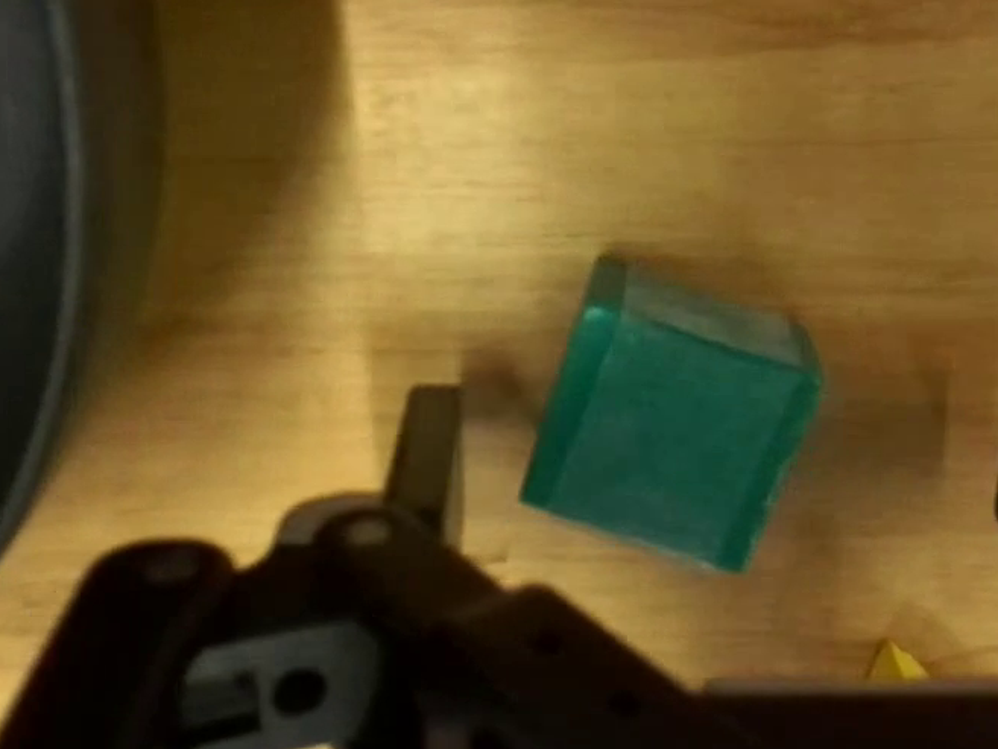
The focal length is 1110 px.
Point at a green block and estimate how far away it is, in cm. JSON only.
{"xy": [687, 380], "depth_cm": 14.8}
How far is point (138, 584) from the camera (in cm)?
10.5
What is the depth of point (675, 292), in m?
0.161
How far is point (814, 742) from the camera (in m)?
0.089
